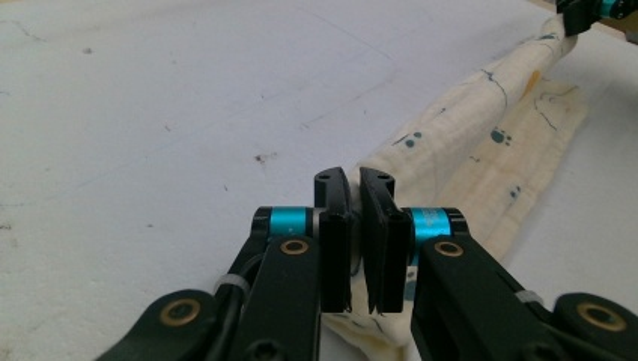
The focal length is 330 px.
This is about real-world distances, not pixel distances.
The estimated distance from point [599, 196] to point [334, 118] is 18.2 centimetres.
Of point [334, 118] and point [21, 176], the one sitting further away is point [334, 118].
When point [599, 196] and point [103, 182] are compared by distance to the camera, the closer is point [103, 182].
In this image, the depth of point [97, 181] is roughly 16.0 centimetres.
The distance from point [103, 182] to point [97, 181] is 0.3 centimetres.
